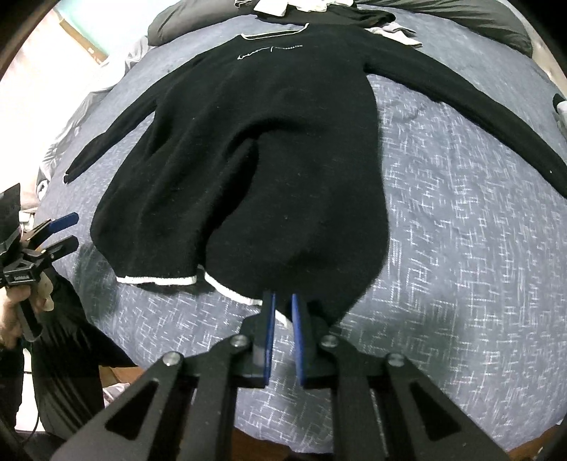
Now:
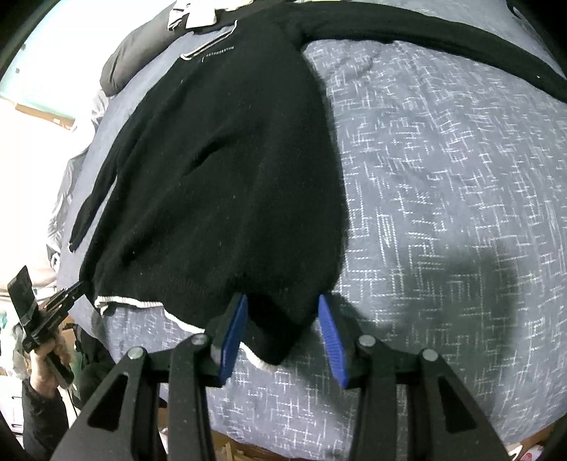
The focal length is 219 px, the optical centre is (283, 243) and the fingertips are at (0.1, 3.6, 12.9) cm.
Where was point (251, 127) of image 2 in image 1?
[310, 126]
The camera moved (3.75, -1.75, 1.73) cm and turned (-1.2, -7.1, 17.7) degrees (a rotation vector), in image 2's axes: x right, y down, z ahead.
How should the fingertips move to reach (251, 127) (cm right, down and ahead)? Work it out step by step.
Same point in image 1: (310, 126)
Lens distortion: noticeable, but triangulation still works here
Corrected for the turn = (310, 126) rotated by (1.2, 7.1, -17.7) degrees = (299, 112)
Parallax in x = 299 - 251 = 48 px
Pixels from centre = 299 - 283 = 16 px
Depth = (focal length × move right - pixels from centre × move ahead) / parallax = (219 × 3.75 - 16 × 1.73) / 48 = (821.25 - 27.68) / 48 = 793.57 / 48 = 16.5 cm
Right of the camera ≈ -2.7 cm
Down from the camera ≈ -9.8 cm
Offset = (right, down, depth) - fingertips = (-2.7, -9.8, 16.5) - (0.1, 3.6, 12.9) = (-2.8, -13.4, 3.6) cm
Between the fingers? no
